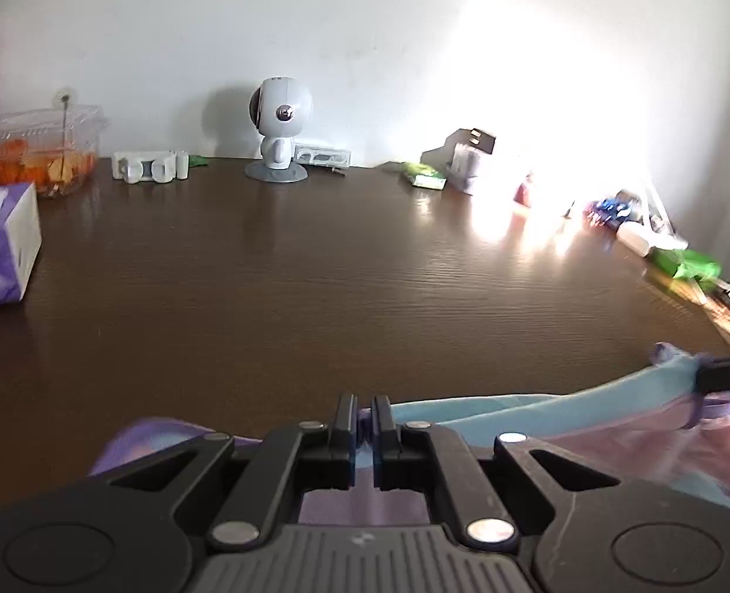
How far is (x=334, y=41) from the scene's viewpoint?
20.86 inches

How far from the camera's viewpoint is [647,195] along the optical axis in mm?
768

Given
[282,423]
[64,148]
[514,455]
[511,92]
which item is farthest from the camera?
[511,92]

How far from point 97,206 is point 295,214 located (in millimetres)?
220

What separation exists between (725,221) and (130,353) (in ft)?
4.184

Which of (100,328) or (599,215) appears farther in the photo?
(599,215)

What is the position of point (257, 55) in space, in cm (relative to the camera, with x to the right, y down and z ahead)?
(-14.7, -32.9, 51.9)

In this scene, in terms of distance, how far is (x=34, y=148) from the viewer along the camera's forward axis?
39.2cm

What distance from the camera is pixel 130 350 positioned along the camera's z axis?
0.244 m

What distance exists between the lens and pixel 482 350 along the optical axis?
0.310m

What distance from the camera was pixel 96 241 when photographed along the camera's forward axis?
339 mm

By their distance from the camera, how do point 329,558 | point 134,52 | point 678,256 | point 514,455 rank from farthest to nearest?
point 678,256 > point 134,52 > point 514,455 > point 329,558

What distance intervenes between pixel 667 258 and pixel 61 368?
0.717 m

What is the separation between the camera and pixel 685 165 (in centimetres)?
73.7

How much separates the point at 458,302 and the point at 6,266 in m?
0.356

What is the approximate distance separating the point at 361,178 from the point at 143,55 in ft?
1.186

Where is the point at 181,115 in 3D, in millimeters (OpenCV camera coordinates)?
(-260, -256, 541)

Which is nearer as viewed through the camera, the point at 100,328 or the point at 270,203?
the point at 100,328

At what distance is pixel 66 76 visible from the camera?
45.6 centimetres

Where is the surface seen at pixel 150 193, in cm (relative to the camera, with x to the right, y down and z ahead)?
(-24.2, -11.6, 44.2)

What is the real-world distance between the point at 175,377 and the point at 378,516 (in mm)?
139

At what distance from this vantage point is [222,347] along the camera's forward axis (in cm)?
26.6

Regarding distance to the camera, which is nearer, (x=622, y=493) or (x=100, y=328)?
(x=622, y=493)
